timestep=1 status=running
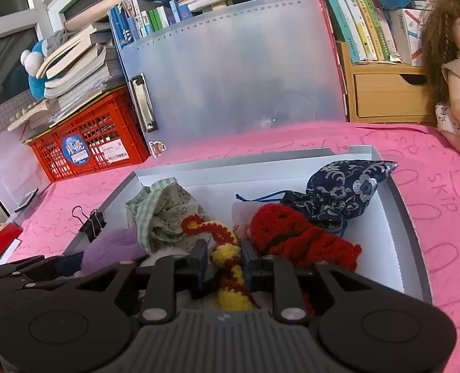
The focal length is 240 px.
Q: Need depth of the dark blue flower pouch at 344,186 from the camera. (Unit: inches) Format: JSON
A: {"estimate_in": 6.4}
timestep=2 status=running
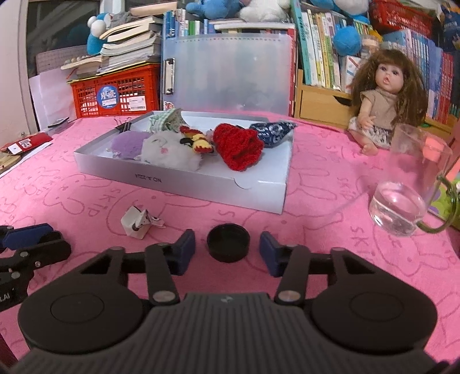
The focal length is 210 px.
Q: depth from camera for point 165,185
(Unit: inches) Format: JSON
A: {"estimate_in": 8.8}
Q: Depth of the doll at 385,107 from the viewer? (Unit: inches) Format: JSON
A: {"estimate_in": 13.0}
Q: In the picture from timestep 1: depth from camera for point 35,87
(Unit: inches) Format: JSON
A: {"estimate_in": 15.6}
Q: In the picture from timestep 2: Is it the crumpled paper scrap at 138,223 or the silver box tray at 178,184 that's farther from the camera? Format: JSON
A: {"estimate": "silver box tray"}
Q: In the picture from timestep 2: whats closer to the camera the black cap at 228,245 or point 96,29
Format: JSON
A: {"estimate": "black cap at 228,245"}
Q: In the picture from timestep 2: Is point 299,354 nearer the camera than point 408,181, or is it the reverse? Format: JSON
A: {"estimate": "point 299,354"}
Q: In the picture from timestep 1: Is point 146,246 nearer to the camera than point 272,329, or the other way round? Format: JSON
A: {"estimate": "point 272,329"}
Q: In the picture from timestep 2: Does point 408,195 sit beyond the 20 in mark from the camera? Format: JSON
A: {"estimate": false}
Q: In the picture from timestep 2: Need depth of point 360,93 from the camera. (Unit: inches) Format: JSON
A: {"estimate_in": 14.3}
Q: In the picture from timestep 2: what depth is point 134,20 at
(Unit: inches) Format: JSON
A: {"estimate_in": 17.5}
